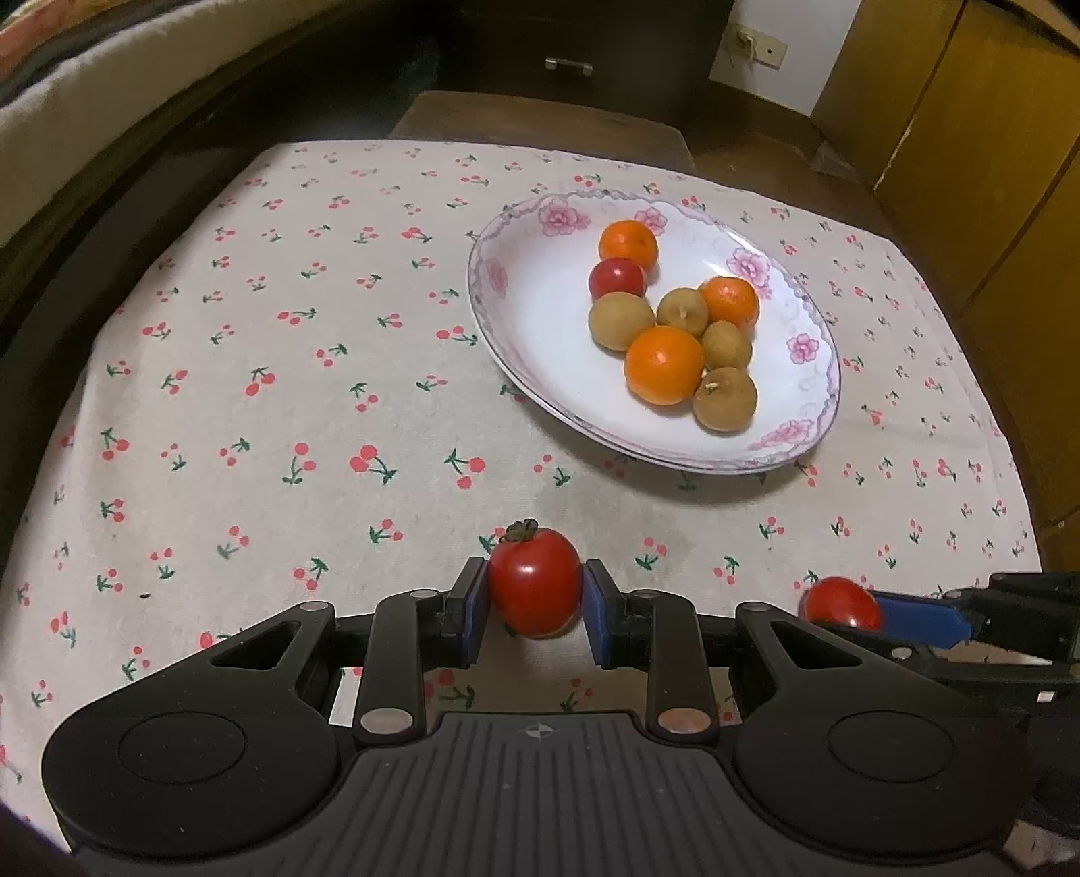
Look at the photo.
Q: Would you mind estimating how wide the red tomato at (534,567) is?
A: 3.1 cm
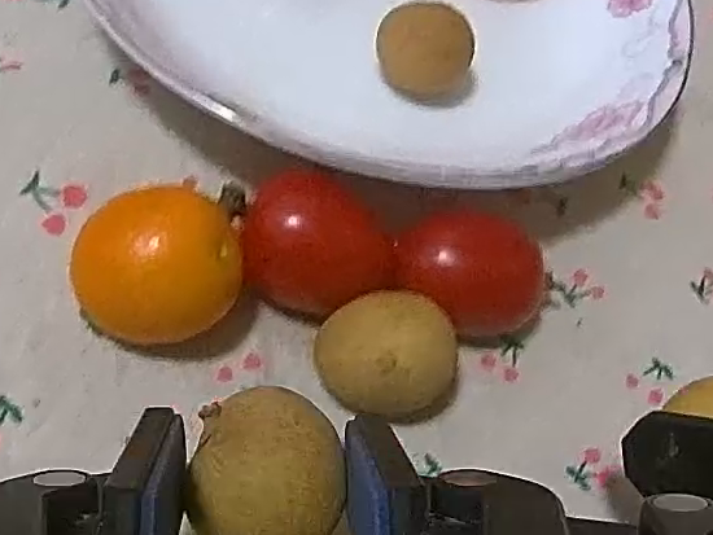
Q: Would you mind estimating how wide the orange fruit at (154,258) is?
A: 3.5 cm
